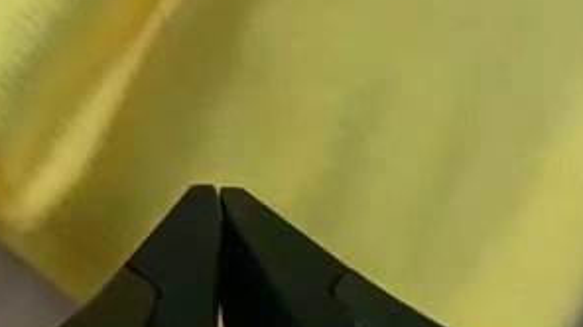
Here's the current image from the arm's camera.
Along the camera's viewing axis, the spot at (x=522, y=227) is 0.17m out.
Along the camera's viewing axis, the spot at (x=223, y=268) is 0.09m out.
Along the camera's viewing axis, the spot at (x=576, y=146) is 0.18m out.
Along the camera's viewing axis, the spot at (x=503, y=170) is 0.17m out.
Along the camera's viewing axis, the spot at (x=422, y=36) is 0.17m out.
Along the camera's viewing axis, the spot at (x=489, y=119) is 0.17m out.
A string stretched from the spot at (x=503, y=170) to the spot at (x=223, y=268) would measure 0.11m.
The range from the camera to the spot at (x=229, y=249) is 0.09m.
